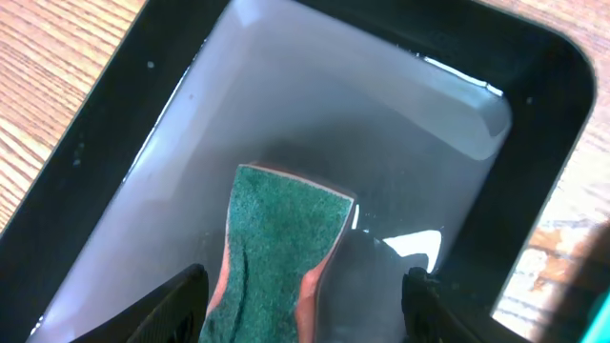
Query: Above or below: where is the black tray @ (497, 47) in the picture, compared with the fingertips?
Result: above
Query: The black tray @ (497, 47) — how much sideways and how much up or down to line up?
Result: 8.6 cm to the right, 6.2 cm up
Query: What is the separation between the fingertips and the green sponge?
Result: roughly 4.3 cm
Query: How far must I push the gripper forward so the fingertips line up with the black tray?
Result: roughly 7.8 cm
